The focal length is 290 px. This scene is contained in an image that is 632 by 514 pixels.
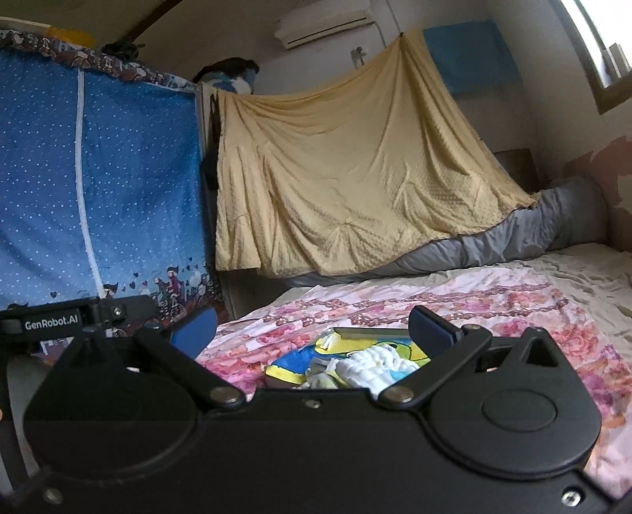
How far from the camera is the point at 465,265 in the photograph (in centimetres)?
107.1

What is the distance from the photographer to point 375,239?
49.93 inches

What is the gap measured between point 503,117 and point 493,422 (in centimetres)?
210.3

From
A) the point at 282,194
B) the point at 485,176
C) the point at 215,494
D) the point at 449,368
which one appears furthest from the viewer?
the point at 282,194

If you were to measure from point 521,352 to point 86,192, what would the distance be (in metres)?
1.345

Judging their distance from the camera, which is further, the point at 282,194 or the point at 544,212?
the point at 282,194

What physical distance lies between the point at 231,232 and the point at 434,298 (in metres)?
1.076

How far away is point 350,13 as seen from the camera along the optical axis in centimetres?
161.8

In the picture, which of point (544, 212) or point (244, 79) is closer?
point (544, 212)

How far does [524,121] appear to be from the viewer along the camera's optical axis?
141.6cm

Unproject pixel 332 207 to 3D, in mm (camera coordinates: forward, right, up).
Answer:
(1510, 63, 289)

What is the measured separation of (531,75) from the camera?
1112mm

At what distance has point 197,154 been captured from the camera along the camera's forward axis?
62.90 inches

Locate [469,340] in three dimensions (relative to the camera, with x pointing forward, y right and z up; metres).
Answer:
(0.083, 0.048, -0.025)

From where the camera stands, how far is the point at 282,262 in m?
1.448

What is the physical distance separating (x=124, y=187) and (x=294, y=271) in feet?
3.001

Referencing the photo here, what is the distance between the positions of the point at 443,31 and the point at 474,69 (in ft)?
1.242

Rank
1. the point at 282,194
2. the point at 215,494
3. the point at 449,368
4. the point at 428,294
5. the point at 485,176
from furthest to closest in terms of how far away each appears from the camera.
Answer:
the point at 282,194, the point at 485,176, the point at 428,294, the point at 449,368, the point at 215,494

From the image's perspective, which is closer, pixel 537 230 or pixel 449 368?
pixel 449 368

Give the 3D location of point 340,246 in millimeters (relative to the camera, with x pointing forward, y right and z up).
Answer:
(1336, 92, 77)

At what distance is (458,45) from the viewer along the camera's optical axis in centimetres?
144.1

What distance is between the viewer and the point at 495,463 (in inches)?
1.49

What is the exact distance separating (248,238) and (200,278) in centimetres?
34.8
